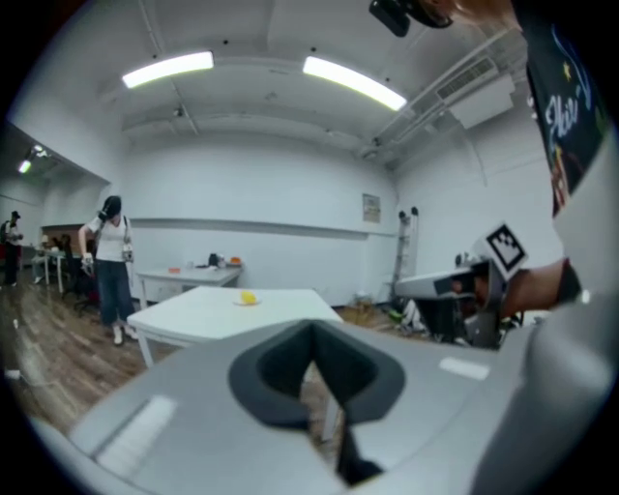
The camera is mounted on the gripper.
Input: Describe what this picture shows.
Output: A fisheye view past a dark gripper shows a white-walled room with pale tables, a yellow item on one of them, and a person in a white top and dark cap standing on the left.
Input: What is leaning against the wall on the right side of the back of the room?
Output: a ladder
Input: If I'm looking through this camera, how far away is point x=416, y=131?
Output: Approximately 6.2 ft.
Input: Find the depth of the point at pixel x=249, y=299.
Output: Close to 2.2 ft.
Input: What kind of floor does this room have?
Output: The room has a brown floor that looks like wood planks.
